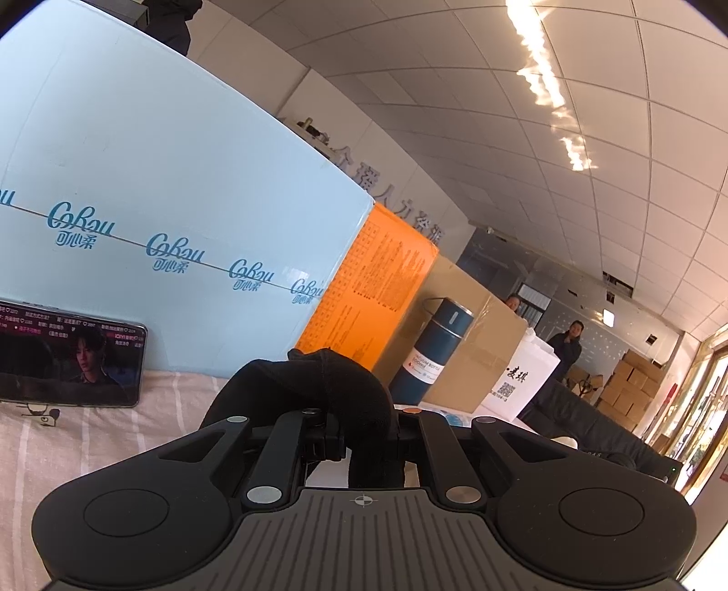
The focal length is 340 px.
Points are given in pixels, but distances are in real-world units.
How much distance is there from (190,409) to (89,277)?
0.160 m

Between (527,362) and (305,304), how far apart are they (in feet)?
2.552

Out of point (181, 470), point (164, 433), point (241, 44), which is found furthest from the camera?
point (241, 44)

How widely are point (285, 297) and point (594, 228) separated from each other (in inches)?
165.99

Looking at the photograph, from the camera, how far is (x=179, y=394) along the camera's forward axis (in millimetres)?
296

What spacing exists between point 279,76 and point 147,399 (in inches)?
168.19

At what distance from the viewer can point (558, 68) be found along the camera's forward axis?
1521 mm

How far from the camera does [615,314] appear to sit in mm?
4768

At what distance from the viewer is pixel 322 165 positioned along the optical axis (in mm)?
319

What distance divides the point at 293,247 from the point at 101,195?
0.206 metres

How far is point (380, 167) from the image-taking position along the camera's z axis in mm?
4720

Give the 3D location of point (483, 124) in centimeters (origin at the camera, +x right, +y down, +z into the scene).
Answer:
(117.9, -188.5, 285.6)

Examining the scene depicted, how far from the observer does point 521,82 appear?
1.923m

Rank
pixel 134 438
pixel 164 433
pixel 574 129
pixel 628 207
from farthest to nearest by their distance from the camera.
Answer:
pixel 628 207
pixel 574 129
pixel 164 433
pixel 134 438

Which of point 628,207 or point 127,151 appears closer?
point 127,151

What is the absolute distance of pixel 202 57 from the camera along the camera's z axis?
262.8cm

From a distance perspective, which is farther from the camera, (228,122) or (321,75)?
(321,75)

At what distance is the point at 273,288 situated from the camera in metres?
0.358

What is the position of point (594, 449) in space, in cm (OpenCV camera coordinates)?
(129.7, 76.7, 148.6)

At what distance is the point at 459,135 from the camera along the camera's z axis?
3.415 m

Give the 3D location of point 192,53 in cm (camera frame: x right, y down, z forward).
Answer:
(-188.4, -284.0, 252.6)

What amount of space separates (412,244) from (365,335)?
170mm

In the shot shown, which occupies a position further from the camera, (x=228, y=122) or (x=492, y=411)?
(x=492, y=411)
